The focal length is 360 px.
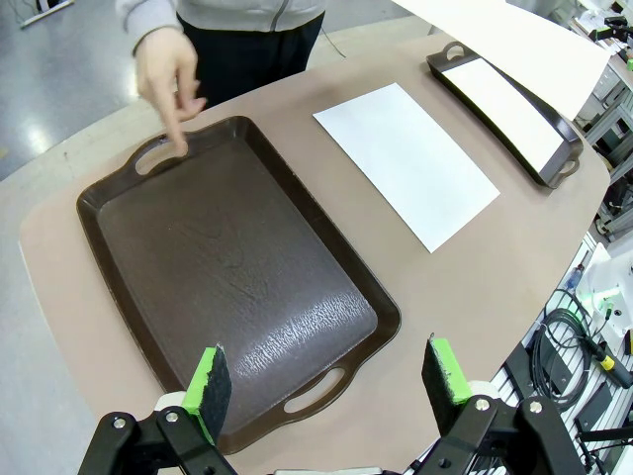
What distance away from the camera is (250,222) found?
47.2 cm

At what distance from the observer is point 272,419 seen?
37.0cm

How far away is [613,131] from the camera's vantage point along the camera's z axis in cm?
189.8

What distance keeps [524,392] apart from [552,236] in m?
0.314

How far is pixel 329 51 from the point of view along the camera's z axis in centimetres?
203.6

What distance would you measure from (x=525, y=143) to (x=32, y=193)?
1919mm

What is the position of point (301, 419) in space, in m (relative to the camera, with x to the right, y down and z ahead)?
(-0.014, 0.195, 0.361)

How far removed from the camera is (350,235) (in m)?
0.498

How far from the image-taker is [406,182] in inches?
21.87

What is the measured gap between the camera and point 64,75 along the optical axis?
160.8 centimetres

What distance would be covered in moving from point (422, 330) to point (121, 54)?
220.7 cm

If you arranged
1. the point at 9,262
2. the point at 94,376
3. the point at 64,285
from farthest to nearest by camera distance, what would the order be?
the point at 9,262
the point at 64,285
the point at 94,376

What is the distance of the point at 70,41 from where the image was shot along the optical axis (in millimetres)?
1727

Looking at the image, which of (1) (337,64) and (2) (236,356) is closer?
(2) (236,356)

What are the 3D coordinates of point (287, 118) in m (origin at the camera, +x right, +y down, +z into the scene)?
(-0.044, -0.203, 0.563)

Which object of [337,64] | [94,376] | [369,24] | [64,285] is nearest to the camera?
[94,376]

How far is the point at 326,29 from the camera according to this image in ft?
6.947

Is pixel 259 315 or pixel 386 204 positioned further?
pixel 386 204

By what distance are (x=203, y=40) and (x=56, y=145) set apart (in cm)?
136.1

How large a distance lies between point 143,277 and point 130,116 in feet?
4.983

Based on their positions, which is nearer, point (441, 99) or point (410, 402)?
point (410, 402)

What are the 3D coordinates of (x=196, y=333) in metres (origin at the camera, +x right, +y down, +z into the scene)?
(-0.141, 0.110, 0.402)

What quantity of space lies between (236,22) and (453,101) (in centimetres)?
46.2
